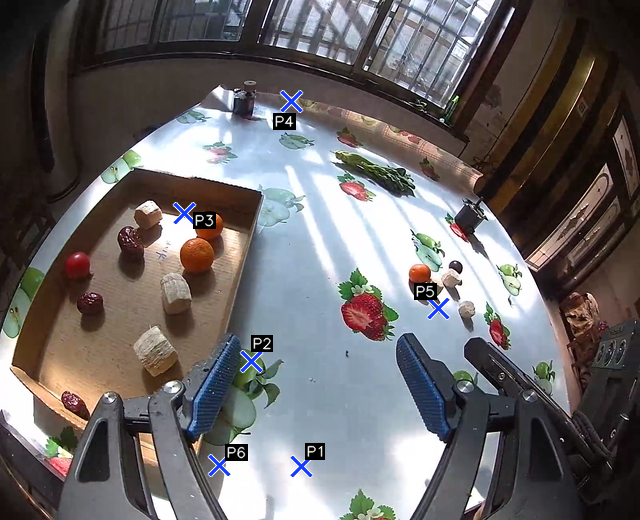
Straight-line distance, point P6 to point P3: 0.28 m.
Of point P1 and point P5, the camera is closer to point P1.
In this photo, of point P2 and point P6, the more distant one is point P2.
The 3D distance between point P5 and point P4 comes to 0.64 m.
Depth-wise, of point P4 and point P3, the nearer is point P3.
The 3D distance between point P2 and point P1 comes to 0.10 m.
